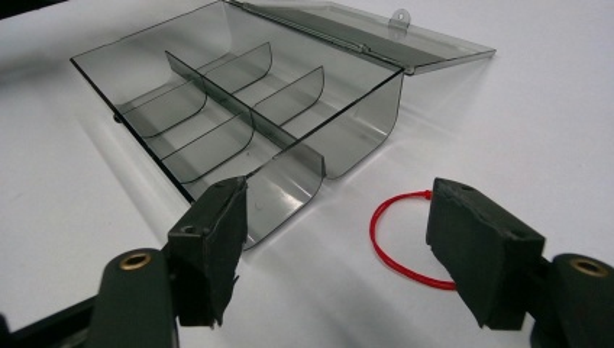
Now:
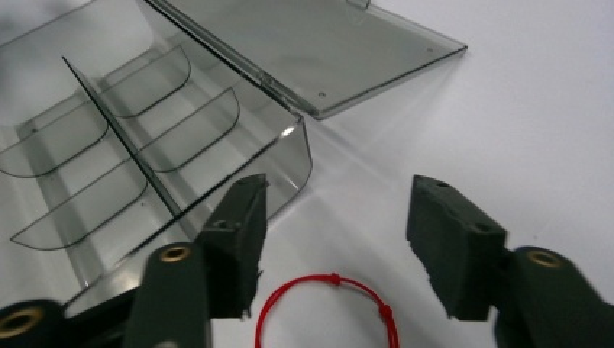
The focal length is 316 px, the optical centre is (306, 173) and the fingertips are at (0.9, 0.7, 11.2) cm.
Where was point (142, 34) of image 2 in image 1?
[222, 42]
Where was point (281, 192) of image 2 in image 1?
[366, 142]
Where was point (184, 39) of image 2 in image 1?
[275, 35]
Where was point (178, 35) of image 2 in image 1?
[269, 32]
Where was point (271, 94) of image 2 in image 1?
[370, 58]
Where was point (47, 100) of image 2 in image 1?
[139, 89]
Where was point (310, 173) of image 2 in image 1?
[394, 124]
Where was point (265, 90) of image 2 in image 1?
[366, 55]
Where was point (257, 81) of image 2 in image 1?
[358, 50]
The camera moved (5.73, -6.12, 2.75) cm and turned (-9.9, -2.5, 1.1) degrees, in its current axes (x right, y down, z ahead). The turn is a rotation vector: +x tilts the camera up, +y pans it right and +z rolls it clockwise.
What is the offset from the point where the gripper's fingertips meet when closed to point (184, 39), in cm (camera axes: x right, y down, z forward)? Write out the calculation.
Match in image 1: (275, 35)
Lens distortion: small
Corrected for the turn = (275, 35) rotated by (9.9, 2.5, -1.1) degrees = (283, -35)
Disparity in x = 283 − 184 = 99 px
Pixels from centre = 283 − 306 = -23 px
Depth = (focal length × move right − pixels from centre × move ahead) ÷ disparity = (316 × 5.73 − (-23) × 2.75) ÷ 99 = (1810.68 − (-63.25)) ÷ 99 = 1873.93 ÷ 99 = 18.9 cm
Right of the camera = (x − centre x) × depth ÷ focal length = (184 − 306) × 18.9 ÷ 316 = -7.3 cm
Down from the camera = (y − centre y) × depth ÷ focal length = (39 − 173) × 18.9 ÷ 316 = -8.0 cm
Offset = (right, down, depth) − fingertips = (-7.3, -8.0, 18.9) − (0.9, 0.7, 11.2) = (-8.2, -8.7, 7.7) cm
If I closed now, would that point be between the fingertips? no
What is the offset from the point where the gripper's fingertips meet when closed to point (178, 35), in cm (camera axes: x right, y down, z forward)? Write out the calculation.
Match in image 1: (269, 32)
Lens distortion: small
Corrected for the turn = (269, 32) rotated by (9.9, 2.5, -1.1) degrees = (276, -38)
Disparity in x = 276 − 178 = 98 px
Pixels from centre = 276 − 306 = -30 px
Depth = (focal length × move right − pixels from centre × move ahead) ÷ disparity = (316 × 5.73 − (-30) × 2.75) ÷ 98 = (1810.68 − (-82.5)) ÷ 98 = 1893.18 ÷ 98 = 19.3 cm
Right of the camera = (x − centre x) × depth ÷ focal length = (178 − 306) × 19.3 ÷ 316 = -7.8 cm
Down from the camera = (y − centre y) × depth ÷ focal length = (35 − 173) × 19.3 ÷ 316 = -8.4 cm
Offset = (right, down, depth) − fingertips = (-7.8, -8.4, 19.3) − (0.9, 0.7, 11.2) = (-8.7, -9.1, 8.1) cm
If I closed now, would that point be between the fingertips? no
